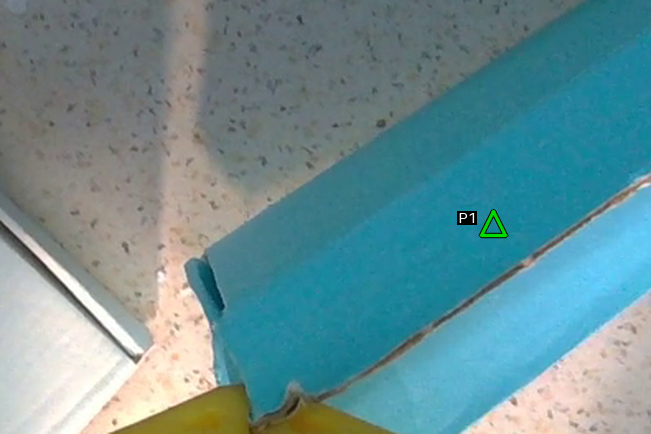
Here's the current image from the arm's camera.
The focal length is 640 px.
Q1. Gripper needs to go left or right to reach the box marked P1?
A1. right

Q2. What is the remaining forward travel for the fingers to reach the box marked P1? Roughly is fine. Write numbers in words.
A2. four centimetres

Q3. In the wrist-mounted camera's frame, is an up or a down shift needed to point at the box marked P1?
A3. up

